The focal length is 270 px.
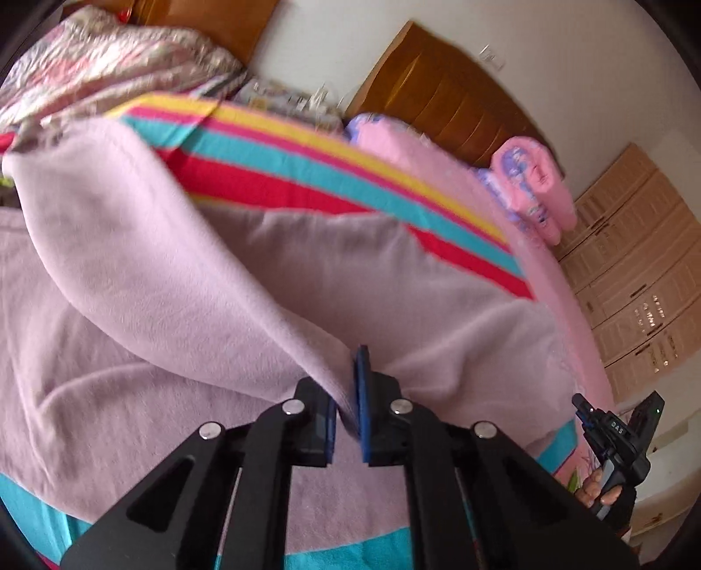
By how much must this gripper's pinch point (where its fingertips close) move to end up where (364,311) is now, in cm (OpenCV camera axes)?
(1.3, -1.6, 8.6)

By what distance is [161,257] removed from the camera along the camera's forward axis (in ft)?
0.460

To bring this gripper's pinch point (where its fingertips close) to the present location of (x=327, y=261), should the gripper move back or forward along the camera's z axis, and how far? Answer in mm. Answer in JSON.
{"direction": "forward", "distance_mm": 91}

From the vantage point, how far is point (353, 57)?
1.024 meters

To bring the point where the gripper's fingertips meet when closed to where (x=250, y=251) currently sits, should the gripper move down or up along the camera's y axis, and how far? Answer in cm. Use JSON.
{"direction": "up", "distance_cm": 6.2}

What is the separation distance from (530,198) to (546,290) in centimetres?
55.7

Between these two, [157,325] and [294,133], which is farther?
[294,133]

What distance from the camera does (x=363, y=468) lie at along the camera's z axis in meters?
0.144

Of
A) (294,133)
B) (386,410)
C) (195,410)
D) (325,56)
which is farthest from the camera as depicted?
(325,56)

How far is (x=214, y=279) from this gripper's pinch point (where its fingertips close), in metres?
0.087

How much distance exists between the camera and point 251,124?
0.296m

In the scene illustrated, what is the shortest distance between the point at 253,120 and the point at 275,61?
3.895 feet

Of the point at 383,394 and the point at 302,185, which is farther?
the point at 302,185

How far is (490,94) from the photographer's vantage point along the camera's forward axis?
110.8 cm

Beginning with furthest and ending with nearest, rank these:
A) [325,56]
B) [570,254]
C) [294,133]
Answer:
[570,254]
[325,56]
[294,133]

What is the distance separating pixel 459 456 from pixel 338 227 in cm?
20.8

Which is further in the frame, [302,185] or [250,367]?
[302,185]

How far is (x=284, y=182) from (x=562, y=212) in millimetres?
1645

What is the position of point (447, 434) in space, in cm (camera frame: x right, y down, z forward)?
(2.7, 4.0, 6.4)

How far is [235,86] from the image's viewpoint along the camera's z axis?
0.855 metres

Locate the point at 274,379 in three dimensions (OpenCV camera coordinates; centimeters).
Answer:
(-4.0, 4.8, 13.2)

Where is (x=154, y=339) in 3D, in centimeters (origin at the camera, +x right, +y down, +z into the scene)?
(-10.8, 2.8, 11.9)

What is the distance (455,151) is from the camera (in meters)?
1.367

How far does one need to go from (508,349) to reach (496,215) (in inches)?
40.83

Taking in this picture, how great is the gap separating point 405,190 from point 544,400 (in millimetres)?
368

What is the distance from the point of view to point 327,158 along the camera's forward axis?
1.089 ft

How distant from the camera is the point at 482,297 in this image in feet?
1.026
